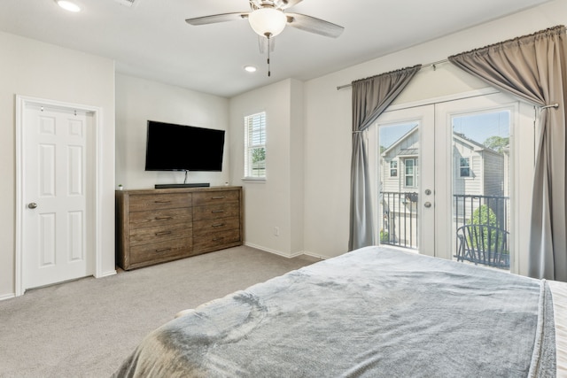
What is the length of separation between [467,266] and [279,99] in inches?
133

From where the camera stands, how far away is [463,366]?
2.72 feet

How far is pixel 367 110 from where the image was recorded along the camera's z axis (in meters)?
3.49

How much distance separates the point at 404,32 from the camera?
2.85 metres

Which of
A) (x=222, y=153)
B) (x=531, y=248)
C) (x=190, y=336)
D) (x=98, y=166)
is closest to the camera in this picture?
(x=190, y=336)

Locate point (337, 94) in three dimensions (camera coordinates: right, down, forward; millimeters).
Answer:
(745, -1318, 3912)

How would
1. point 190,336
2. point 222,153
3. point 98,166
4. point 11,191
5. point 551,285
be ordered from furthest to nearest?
point 222,153, point 98,166, point 11,191, point 551,285, point 190,336

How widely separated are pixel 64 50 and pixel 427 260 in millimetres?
4158

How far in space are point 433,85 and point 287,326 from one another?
3.01 m

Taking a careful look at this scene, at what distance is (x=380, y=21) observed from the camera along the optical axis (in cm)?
266

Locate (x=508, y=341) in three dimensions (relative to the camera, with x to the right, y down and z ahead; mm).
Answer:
(761, 514, 950)

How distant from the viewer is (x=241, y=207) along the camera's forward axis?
494 centimetres

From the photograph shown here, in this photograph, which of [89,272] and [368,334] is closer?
[368,334]

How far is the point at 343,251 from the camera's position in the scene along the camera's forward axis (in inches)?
154

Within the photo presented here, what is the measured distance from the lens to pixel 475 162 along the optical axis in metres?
2.79

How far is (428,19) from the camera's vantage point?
8.60ft

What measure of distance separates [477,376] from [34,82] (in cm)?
416

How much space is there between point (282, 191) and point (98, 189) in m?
2.39

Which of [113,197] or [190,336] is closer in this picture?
[190,336]

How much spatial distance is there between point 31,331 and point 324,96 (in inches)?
158

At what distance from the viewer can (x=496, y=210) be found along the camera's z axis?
2.69 metres

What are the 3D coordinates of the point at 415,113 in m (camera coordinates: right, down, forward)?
(1.47, -0.84, 3.15)

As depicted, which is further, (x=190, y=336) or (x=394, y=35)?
(x=394, y=35)
